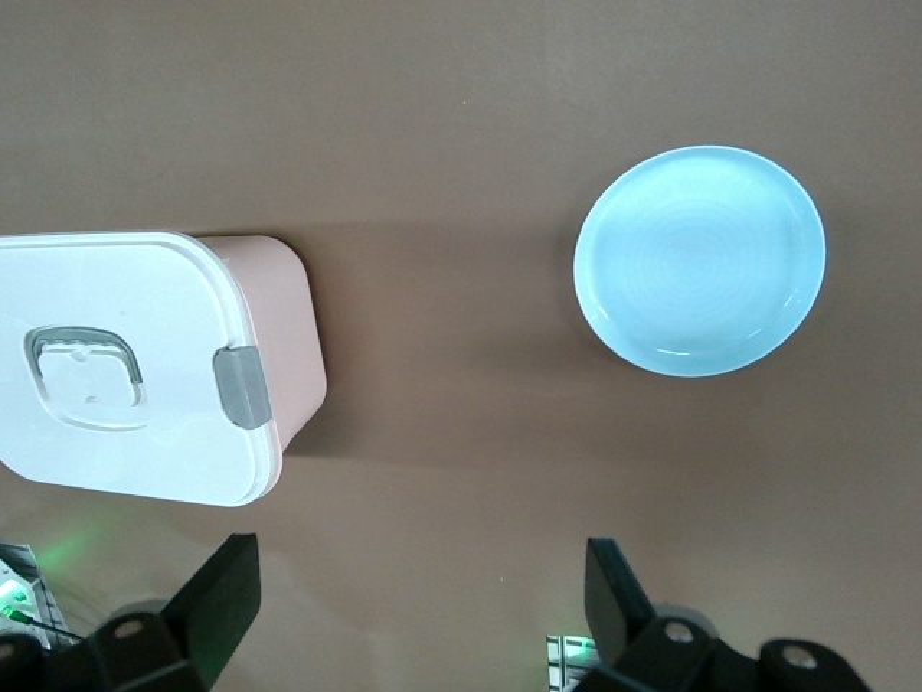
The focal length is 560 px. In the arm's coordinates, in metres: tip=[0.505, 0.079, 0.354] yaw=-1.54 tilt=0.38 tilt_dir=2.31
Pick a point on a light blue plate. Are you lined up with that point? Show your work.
Light blue plate: at (699, 265)
Going straight down, the gripper lands at: (566, 277)
Gap right in the picture ≈ 0.106 m
Gap up in the picture ≈ 0.017 m
Picture right, in the arm's axes = (cos(yaw), sin(yaw)) = (cos(-1.54), sin(-1.54)) = (0.031, -1.000)
Picture up, in the arm's axes = (-sin(yaw), cos(yaw)) = (1.000, 0.031)
Move = gap right × picture right + gap up × picture up = 0.106 × (0.031, -1.000) + 0.017 × (1.000, 0.031) = (0.020, -0.105) m
Goal = tip + move = (0.505, 0.079) + (0.020, -0.105) = (0.525, -0.026) m
Length of the move = √(0.020² + (-0.105)²) = 0.107 m
Lined up (within 0.02 m)? 0.107 ≥ 0.02, so no
